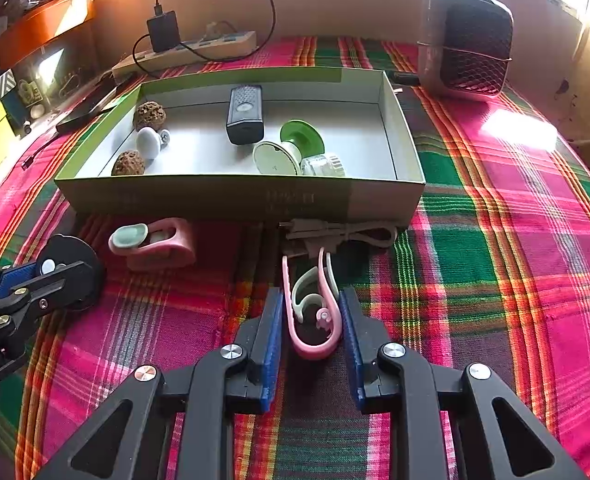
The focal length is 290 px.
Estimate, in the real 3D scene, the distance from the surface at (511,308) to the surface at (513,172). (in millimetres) Approx. 132 mm
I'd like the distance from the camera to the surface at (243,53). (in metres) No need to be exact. Approx. 0.35 m
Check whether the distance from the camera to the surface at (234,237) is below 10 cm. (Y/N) N
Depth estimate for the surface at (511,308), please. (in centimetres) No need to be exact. Approx. 12 cm
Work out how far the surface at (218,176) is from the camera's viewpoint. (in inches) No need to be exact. Approx. 5 in
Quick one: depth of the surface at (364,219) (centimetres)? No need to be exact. Approx. 15 cm
